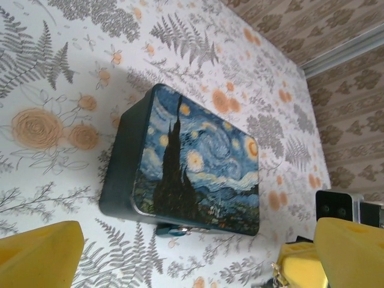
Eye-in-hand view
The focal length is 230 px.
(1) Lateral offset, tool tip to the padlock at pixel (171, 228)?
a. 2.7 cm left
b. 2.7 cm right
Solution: a.
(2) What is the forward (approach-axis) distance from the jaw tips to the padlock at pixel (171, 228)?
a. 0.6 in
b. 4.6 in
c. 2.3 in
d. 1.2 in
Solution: b.
